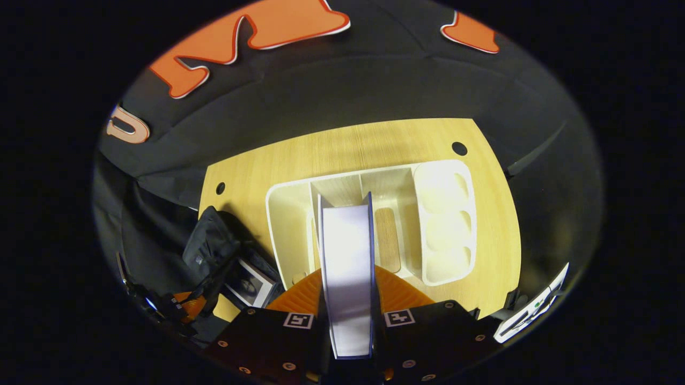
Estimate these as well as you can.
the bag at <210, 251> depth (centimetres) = 35
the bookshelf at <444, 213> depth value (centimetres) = 23
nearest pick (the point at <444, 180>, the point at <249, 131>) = point at <444, 180>
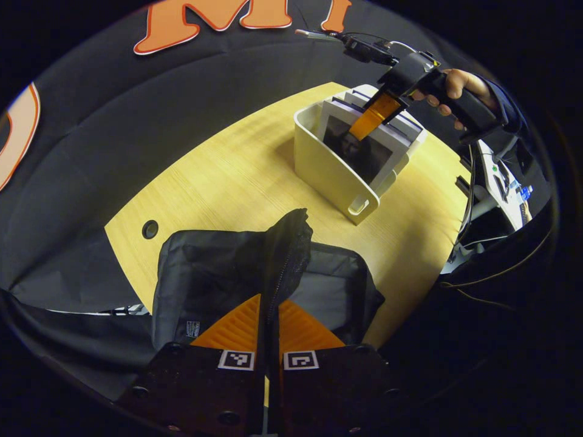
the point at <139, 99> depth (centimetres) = 22
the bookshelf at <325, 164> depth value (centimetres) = 38
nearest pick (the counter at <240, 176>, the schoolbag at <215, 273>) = schoolbag
